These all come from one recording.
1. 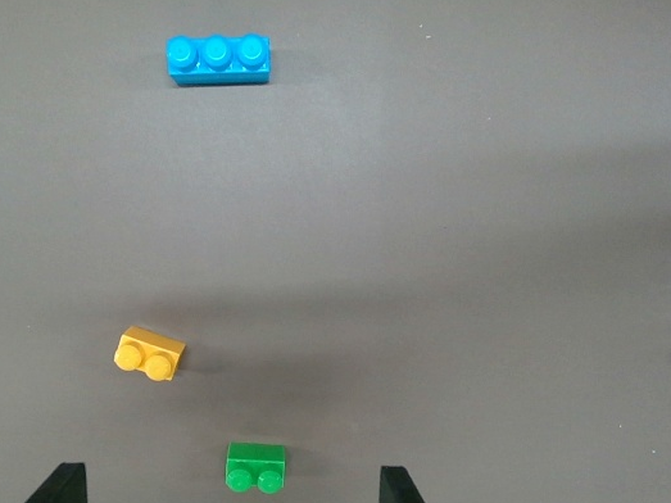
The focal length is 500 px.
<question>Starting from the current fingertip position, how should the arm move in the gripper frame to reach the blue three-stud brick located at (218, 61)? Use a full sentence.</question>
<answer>Getting the fingertips onto the blue three-stud brick located at (218, 61) requires moving 0.034 metres to the left, 0.242 metres up and 0.305 metres forward.</answer>
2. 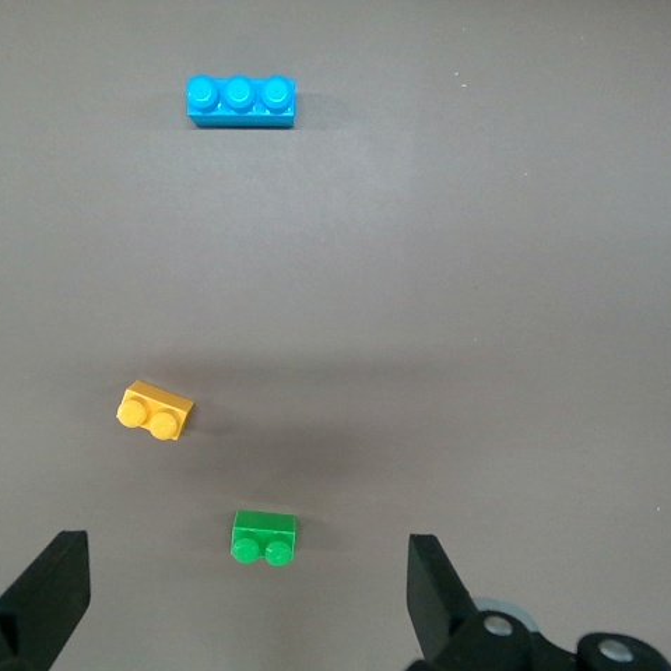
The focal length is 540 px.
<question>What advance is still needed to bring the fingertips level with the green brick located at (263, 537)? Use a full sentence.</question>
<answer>Looking down the gripper's axis, the fingertips are behind the green brick located at (263, 537) by 0.357 metres.</answer>
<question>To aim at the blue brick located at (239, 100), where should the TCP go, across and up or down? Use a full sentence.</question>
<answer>To point right at the blue brick located at (239, 100), I need to shift 0.029 metres to the left and 0.241 metres up.</answer>
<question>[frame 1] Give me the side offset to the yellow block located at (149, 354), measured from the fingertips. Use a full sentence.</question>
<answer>Measured sideways from the fingers, the position of the yellow block located at (149, 354) is 0.109 metres to the left.</answer>
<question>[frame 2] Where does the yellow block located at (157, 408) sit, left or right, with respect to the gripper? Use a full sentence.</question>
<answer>The yellow block located at (157, 408) is positioned to the gripper's left.</answer>
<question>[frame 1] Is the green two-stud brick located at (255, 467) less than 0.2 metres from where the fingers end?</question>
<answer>No.</answer>
